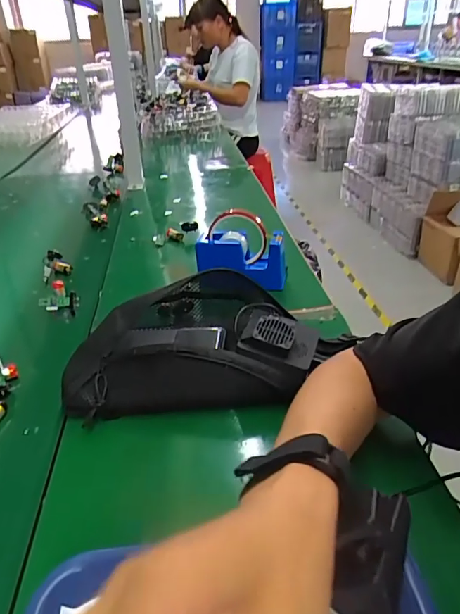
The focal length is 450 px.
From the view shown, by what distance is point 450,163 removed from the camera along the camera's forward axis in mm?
2326

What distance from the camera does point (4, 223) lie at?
1.110 m

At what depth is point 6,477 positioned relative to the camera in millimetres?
502

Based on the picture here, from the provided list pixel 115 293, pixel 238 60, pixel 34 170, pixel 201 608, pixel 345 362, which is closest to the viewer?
pixel 201 608

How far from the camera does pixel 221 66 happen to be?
251.1 cm

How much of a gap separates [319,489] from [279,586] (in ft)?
0.187

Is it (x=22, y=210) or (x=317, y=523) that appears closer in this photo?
(x=317, y=523)

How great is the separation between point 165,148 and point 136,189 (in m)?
0.621

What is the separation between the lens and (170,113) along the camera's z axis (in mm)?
1866

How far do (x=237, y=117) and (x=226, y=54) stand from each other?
33.1cm

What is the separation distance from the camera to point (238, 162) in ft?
4.568

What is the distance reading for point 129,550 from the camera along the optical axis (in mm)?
320

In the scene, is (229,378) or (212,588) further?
(229,378)

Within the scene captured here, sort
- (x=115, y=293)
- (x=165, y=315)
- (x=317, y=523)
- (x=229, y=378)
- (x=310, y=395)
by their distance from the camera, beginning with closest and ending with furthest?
(x=317, y=523) < (x=310, y=395) < (x=229, y=378) < (x=165, y=315) < (x=115, y=293)

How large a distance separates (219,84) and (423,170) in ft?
4.016

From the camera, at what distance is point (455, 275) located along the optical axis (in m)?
2.032

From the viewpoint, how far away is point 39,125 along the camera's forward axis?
1838 mm

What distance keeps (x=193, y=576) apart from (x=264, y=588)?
1.11 inches

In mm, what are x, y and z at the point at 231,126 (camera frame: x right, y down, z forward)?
(10, -1014, 2552)

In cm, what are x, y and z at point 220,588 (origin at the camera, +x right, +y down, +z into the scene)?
(-0.3, 9.5, 15.3)

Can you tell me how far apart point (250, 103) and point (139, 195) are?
167.4 cm

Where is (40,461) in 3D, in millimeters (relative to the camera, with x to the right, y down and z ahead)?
(-220, 180, 528)

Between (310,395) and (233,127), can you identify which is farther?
(233,127)
